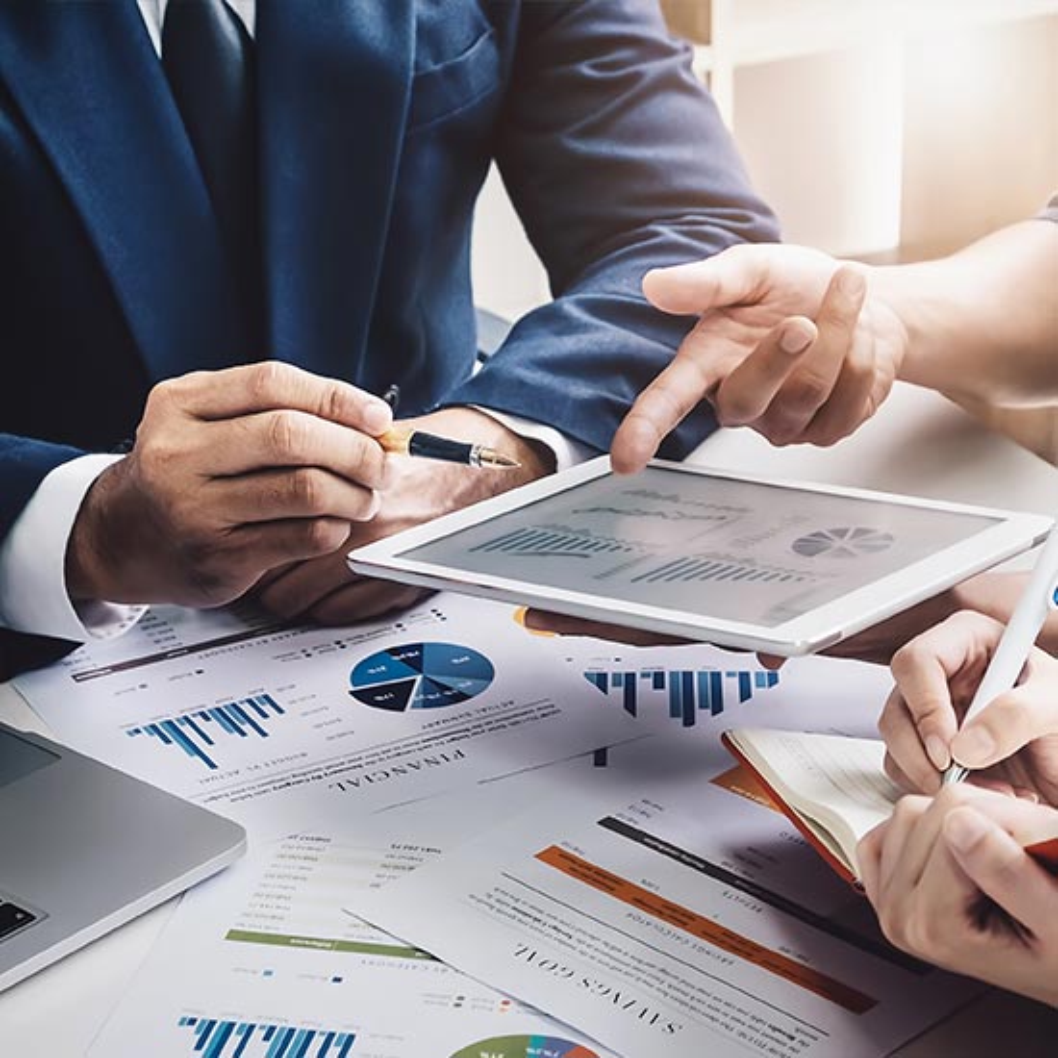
longest dimension the tablet screen
A rough figure will do. Write numbers in words.
=> two hundred thirty-eight millimetres
So how far away from us is the tablet screen in this picture? A rough figure will do. Write numbers in words.
=> nine hundred forty-eight millimetres
Depth of the notebook page at pixel (x=828, y=776) from the viewer? A rough figure will do. Write numbers in words.
=> eight hundred sixty-nine millimetres
